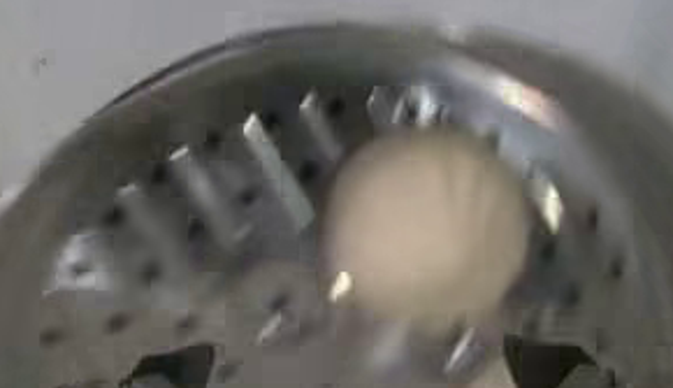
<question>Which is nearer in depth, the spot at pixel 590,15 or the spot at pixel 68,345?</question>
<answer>spot at pixel 68,345</answer>
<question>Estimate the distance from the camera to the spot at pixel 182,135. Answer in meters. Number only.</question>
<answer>0.277</answer>
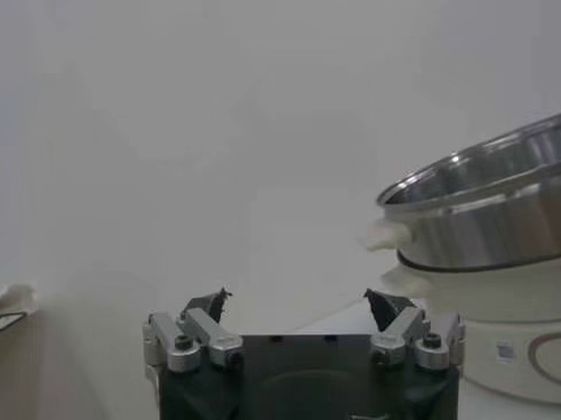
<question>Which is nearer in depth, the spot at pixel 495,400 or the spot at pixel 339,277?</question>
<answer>spot at pixel 495,400</answer>
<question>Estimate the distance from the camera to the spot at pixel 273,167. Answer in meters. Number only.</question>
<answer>0.669</answer>
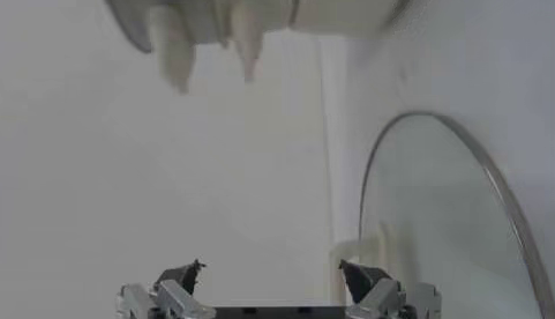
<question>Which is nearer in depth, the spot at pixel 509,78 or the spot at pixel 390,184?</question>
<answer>spot at pixel 509,78</answer>
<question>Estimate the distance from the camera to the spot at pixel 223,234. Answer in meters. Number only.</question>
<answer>0.566</answer>
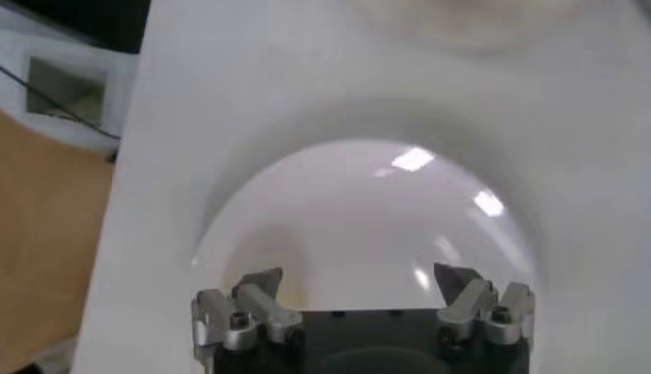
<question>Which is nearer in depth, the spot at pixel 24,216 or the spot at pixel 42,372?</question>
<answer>spot at pixel 42,372</answer>
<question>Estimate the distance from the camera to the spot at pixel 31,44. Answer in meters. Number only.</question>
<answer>0.899</answer>
